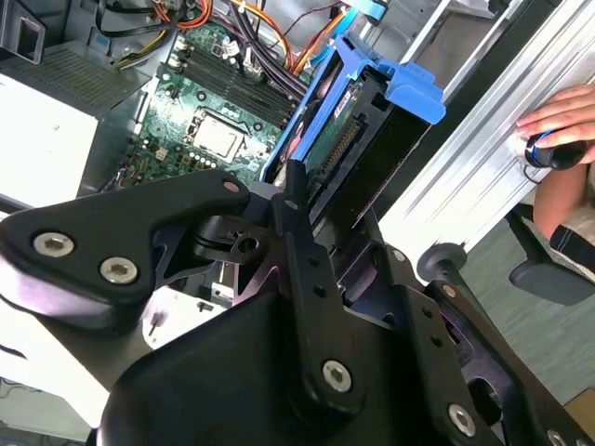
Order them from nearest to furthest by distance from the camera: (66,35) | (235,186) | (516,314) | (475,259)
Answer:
1. (235,186)
2. (66,35)
3. (475,259)
4. (516,314)

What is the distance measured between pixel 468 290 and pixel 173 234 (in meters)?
0.539

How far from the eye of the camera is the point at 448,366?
8.1 cm

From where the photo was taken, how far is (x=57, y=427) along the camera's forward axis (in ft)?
6.849

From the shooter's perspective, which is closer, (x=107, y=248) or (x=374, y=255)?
(x=107, y=248)

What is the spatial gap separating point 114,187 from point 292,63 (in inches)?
11.10

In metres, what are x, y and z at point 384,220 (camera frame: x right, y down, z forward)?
(0.133, 0.000, 0.557)

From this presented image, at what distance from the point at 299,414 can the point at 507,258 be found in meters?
1.937

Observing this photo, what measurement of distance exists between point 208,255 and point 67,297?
0.046m

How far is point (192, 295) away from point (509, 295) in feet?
6.284

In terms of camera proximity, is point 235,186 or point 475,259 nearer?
point 235,186

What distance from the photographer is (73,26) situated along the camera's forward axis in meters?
0.394

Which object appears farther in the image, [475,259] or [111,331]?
[475,259]

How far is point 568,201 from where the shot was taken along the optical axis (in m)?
0.558

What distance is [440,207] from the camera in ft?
1.798

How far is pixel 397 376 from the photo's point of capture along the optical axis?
0.264 ft

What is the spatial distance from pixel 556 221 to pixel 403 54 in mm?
385

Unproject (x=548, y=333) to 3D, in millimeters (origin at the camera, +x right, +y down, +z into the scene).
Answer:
(1407, 629, 2037)

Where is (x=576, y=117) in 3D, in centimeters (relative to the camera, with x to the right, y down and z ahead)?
(32.9, -12.2, 42.7)

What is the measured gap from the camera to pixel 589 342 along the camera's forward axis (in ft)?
6.785

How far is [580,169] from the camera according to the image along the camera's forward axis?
0.532 m

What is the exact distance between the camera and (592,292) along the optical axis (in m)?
0.799

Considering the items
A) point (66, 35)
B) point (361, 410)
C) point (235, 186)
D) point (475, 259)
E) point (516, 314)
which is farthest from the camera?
point (516, 314)
